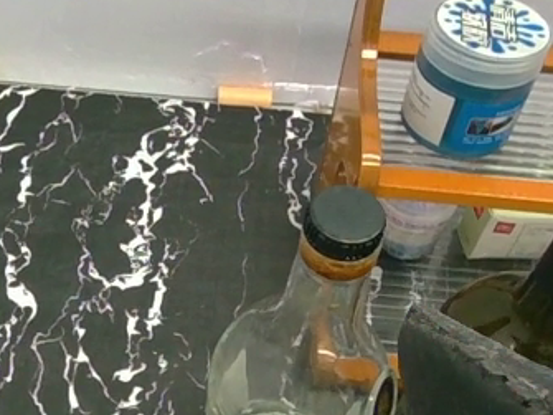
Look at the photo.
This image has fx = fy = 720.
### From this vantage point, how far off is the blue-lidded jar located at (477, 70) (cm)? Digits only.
38.1

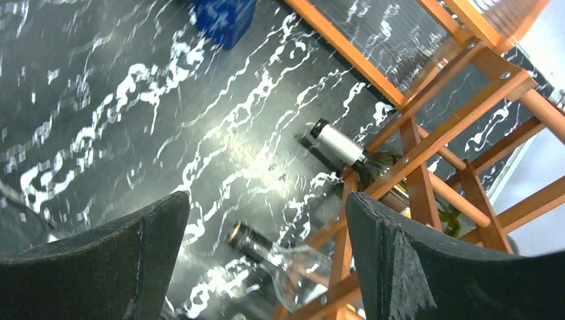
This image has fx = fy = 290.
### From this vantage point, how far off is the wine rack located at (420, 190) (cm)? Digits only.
24.9

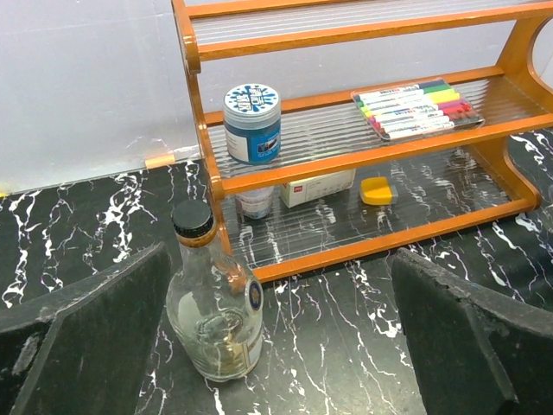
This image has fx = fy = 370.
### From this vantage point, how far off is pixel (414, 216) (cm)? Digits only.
58.3

